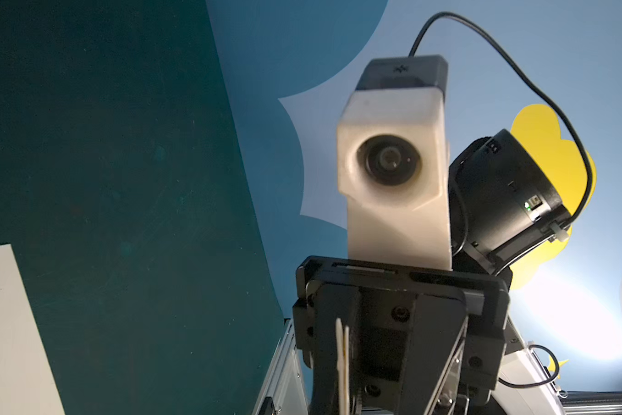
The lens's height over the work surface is 23 cm.
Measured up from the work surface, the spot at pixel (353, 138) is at 22 cm.
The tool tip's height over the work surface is 21 cm.
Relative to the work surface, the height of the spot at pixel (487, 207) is 30 cm.
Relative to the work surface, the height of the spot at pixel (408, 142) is 24 cm.
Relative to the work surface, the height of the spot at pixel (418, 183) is 24 cm.
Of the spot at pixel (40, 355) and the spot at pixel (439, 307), the spot at pixel (40, 355) is lower.
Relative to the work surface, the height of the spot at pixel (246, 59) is 3 cm.
